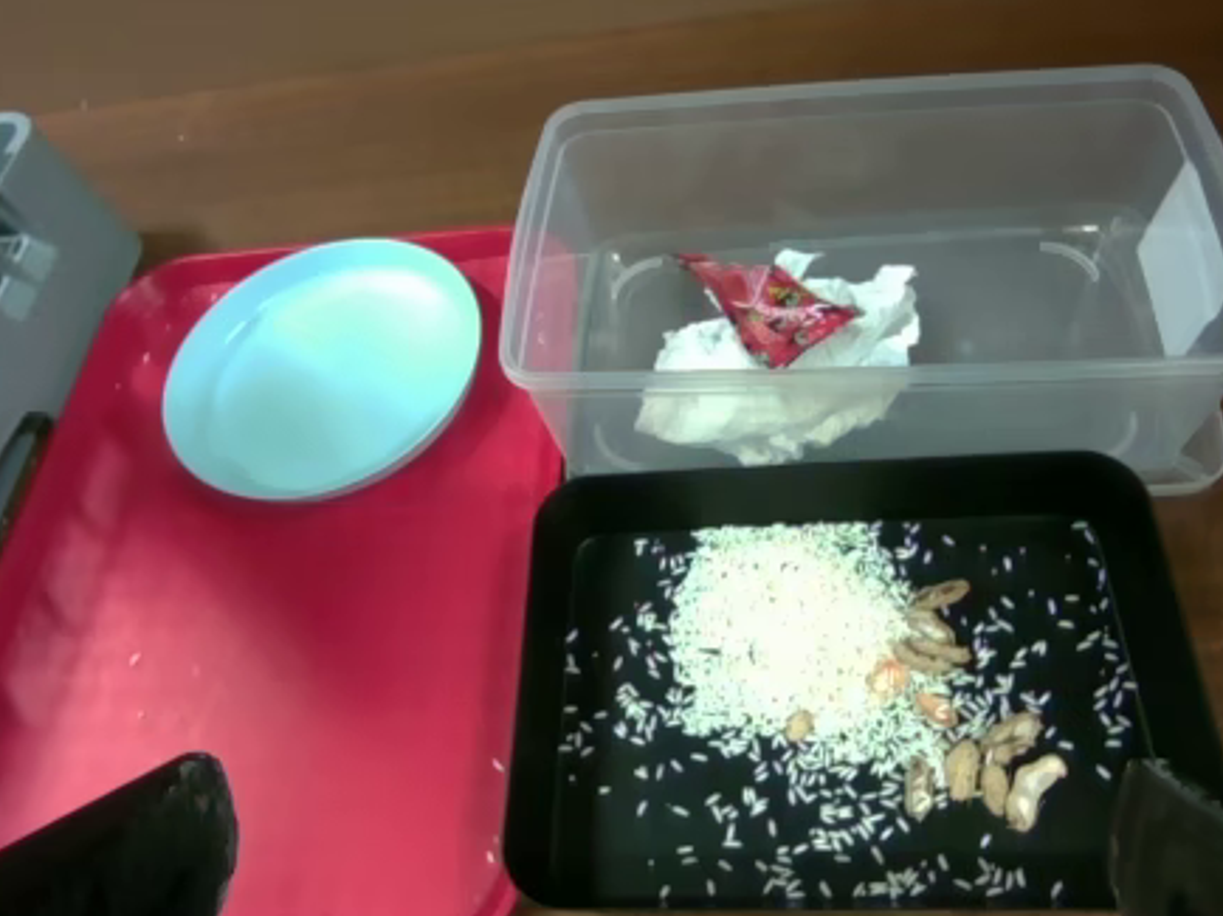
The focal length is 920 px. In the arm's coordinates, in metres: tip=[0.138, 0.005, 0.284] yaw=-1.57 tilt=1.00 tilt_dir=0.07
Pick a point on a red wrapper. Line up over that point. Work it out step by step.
Red wrapper: at (776, 311)
Spot straight below the gripper: below the image
Gap right in the image: about 0.023 m
Gap up in the image: about 0.286 m
Image right, in the arm's axes = (cos(yaw), sin(yaw)) = (cos(-1.57), sin(-1.57)) = (0.001, -1.000)
Image up, in the arm's axes = (-sin(yaw), cos(yaw)) = (1.000, 0.001)
Move = gap right * image right + gap up * image up = 0.023 * (0.001, -1.000) + 0.286 * (1.000, 0.001) = (0.286, -0.023) m
Goal = tip + move = (0.138, 0.005) + (0.286, -0.023) = (0.424, -0.018) m
Distance to move = sqrt(0.286^2 + (-0.023)^2) = 0.287 m
Lined up before moving (within 0.02 m)? 0.287 >= 0.02, so no
